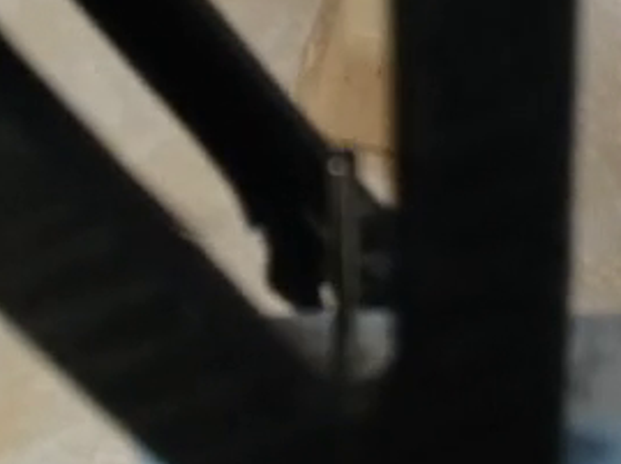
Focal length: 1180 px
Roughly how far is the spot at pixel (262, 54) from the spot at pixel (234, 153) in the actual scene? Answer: About 30.3 centimetres.
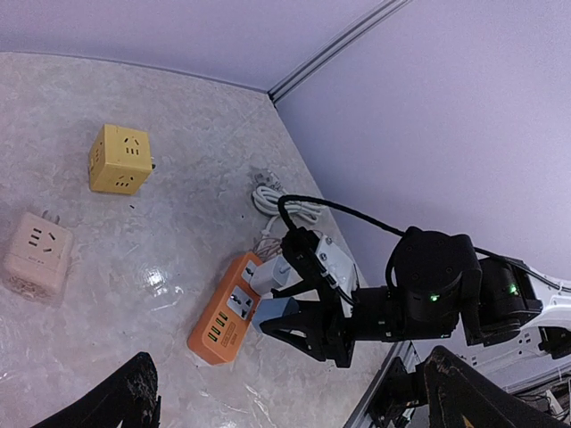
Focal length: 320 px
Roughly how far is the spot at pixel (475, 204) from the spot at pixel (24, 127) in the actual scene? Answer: About 82.4 centimetres.
